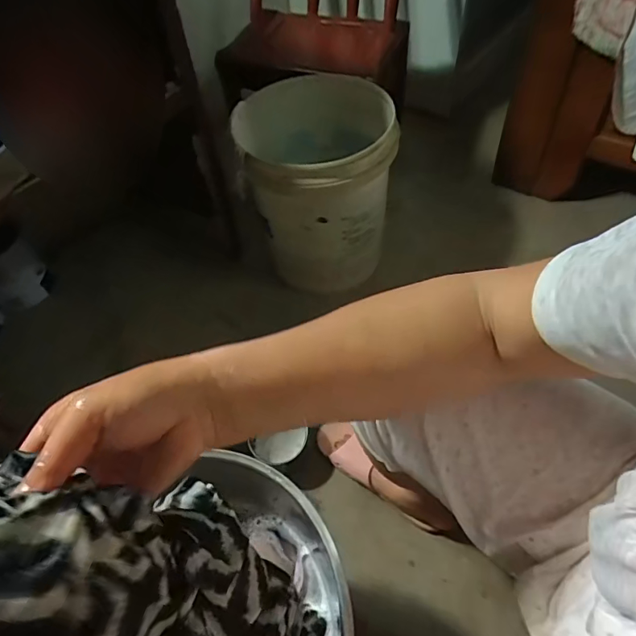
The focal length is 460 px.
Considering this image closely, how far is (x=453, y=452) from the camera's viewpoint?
1.216 ft

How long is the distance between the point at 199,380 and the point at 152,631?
141 millimetres

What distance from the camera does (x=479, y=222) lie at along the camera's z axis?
109.1 cm

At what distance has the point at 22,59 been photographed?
0.775 meters

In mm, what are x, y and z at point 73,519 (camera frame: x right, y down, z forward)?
(-116, 95, 219)

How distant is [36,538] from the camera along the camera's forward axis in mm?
211

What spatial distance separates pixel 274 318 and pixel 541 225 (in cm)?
65.8

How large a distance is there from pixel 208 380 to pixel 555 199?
1097mm

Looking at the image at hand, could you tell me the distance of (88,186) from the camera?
957mm

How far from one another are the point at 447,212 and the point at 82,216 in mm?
824

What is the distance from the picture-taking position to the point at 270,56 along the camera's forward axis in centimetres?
119.8

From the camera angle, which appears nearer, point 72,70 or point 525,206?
point 72,70

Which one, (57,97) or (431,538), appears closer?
(431,538)

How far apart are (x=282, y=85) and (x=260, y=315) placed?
49.2cm

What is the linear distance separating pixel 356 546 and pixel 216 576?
464 millimetres

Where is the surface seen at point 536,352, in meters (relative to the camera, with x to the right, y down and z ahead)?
(0.140, 0.022, 0.298)

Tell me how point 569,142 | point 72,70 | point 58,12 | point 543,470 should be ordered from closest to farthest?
point 543,470
point 58,12
point 72,70
point 569,142

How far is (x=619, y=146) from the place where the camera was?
2.947ft

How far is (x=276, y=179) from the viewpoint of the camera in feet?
2.426

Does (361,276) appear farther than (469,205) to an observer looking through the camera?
No

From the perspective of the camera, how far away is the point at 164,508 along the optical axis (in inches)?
12.59

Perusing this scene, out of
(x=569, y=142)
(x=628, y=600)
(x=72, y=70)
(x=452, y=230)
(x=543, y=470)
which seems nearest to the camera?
(x=628, y=600)

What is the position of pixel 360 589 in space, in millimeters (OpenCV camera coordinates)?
(60, 387, 660)
